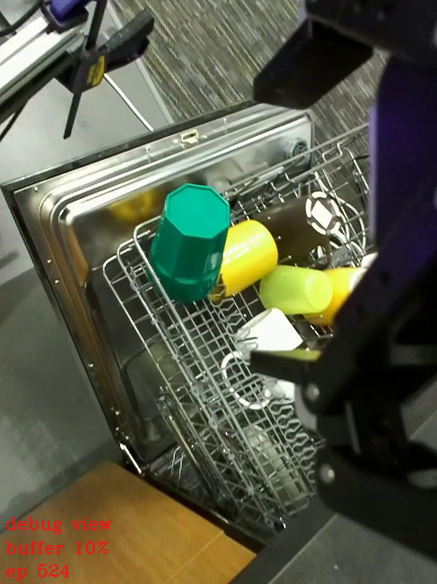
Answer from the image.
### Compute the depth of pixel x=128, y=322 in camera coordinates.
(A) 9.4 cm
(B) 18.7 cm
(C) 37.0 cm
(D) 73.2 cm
D

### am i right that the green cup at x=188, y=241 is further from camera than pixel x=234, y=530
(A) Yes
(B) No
B

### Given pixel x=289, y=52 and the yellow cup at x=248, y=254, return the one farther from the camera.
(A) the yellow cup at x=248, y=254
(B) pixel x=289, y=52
A

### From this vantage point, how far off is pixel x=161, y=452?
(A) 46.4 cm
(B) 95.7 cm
B

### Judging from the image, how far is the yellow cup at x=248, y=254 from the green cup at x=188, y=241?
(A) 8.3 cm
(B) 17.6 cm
B

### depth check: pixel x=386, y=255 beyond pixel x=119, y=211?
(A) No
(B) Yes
A

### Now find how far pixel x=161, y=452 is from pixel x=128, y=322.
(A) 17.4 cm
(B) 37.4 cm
B

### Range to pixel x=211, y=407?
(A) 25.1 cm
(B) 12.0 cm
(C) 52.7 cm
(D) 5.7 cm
C

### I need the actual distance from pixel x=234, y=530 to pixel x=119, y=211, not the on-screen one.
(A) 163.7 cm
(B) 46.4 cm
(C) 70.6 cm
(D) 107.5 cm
B

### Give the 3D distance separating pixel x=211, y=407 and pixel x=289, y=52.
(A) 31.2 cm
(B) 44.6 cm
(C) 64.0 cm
B

